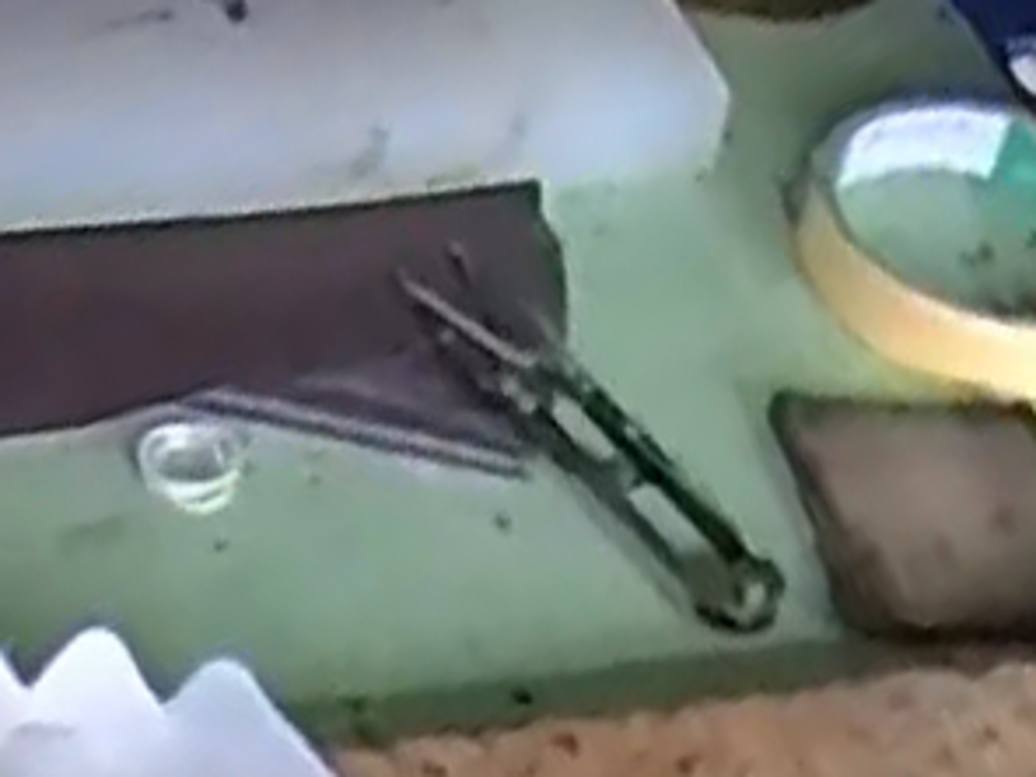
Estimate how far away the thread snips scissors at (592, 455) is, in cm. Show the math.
Edge pixels: (402, 272), (765, 630)
Physical size across the view ≈ 10.8 cm
Apparent size = √((765 − 402)² + (630 − 272)²) = 510 px
Focal length ≈ 2460 px
Distance from the camera = focal length × physical size / apparent size = 2460 × 10.8 / 510 = 52.1 cm
